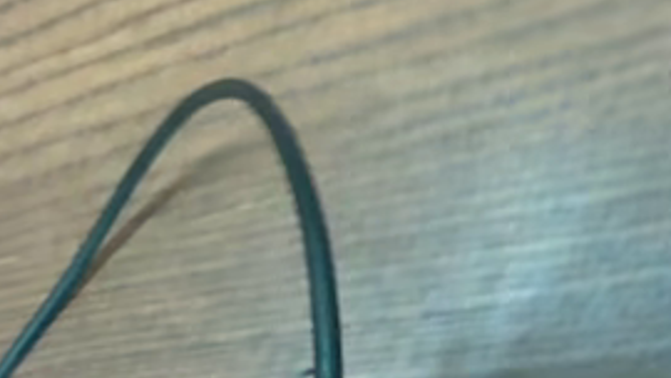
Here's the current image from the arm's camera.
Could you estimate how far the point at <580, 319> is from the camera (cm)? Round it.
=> 16
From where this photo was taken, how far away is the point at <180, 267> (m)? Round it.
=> 0.18
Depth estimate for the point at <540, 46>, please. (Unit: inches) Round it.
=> 7
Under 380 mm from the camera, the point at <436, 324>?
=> yes
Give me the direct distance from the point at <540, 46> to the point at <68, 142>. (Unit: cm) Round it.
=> 12
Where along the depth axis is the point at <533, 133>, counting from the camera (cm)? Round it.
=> 17
